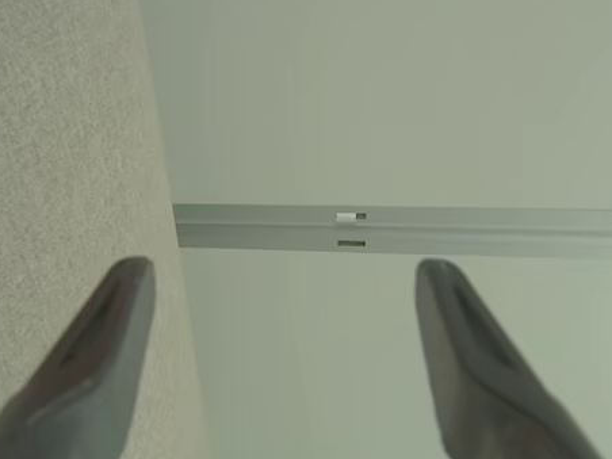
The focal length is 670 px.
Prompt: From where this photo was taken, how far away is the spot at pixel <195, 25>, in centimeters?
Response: 65.5 cm.

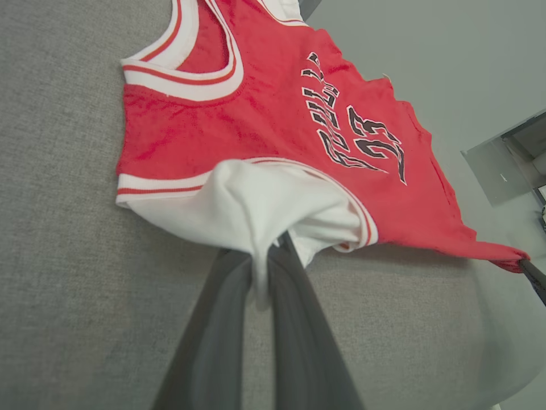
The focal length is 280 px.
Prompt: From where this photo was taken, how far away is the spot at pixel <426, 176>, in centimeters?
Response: 38.1 cm.

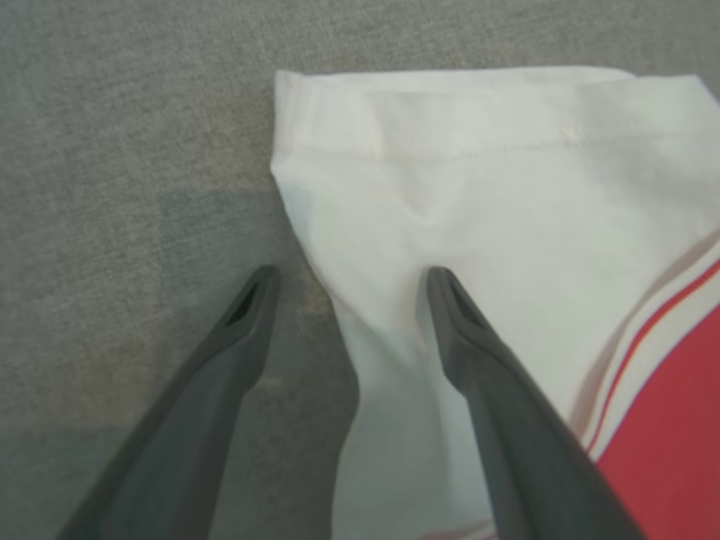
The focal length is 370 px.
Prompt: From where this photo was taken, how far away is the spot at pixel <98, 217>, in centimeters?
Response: 8.9 cm.

